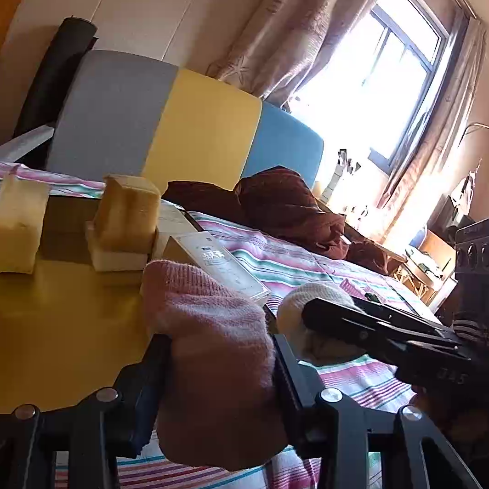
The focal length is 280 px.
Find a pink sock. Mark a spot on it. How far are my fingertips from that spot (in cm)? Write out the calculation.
Where the fingertips would meet: pixel (217, 339), depth ≈ 13.1 cm
Pink sock: pixel (219, 414), depth ≈ 9.0 cm
Ahead = object depth - fingertip depth = 9.0 - 13.1 = -4.1 cm
Right of the fingertips ≈ 0.1 cm
Down from the fingertips ≈ 1.7 cm
Distance = sqrt(ahead^2 + right^2 + down^2) = sqrt((-4.1)^2 + 0.1^2 + 1.7^2) = 4.4 cm
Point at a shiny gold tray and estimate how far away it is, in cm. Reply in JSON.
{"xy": [46, 337], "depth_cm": 20.2}
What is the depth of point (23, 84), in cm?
86.8
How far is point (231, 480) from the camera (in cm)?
16.3
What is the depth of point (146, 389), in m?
0.079
